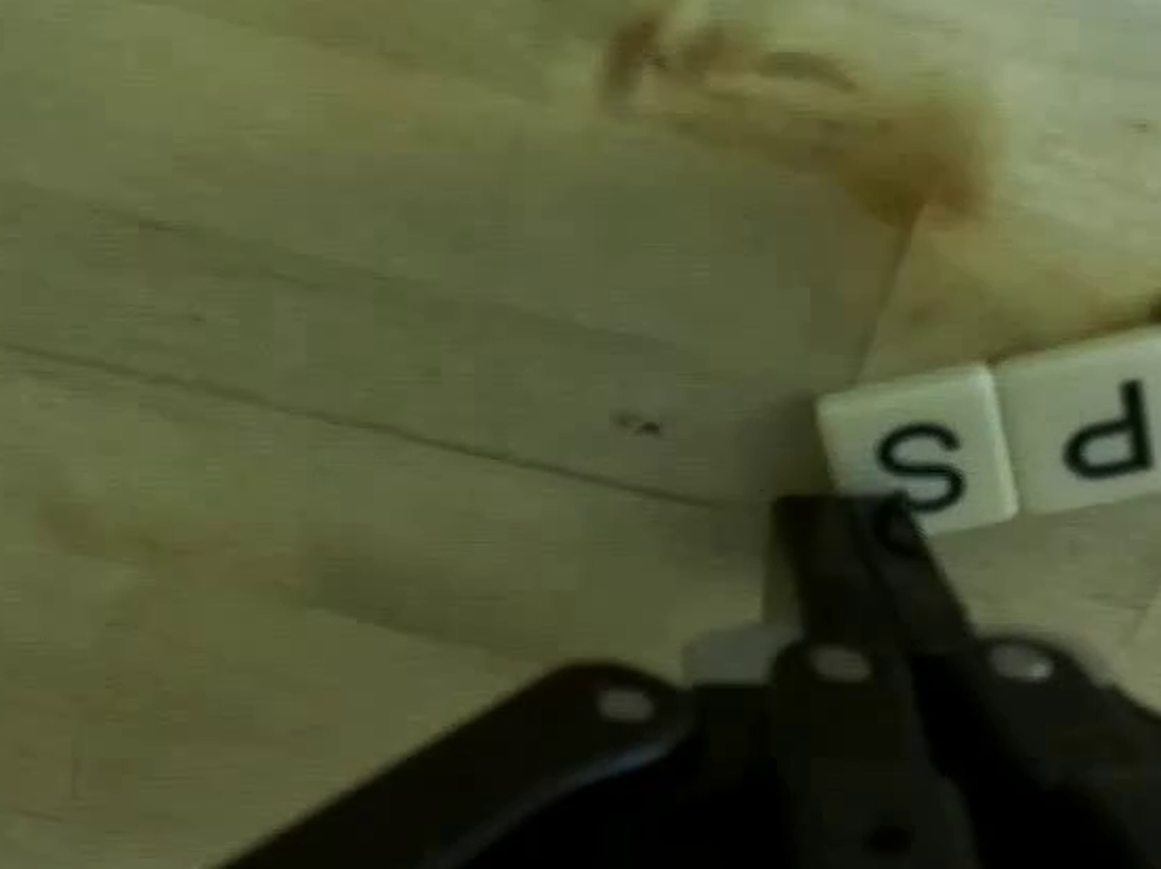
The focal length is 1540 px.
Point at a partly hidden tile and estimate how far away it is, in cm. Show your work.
Pixel: (910, 431)
Edges: (832, 475), (1004, 439)
Apparent span = √((1004 − 832)² + (475 − 439)²) = 176 px
True span ≈ 1.9 cm
Distance = focal length × true span ÷ apparent span = 1540 × 1.9 ÷ 176 = 16.6 cm
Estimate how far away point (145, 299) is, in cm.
17.0
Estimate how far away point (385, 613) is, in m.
0.189
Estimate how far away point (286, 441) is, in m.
0.178
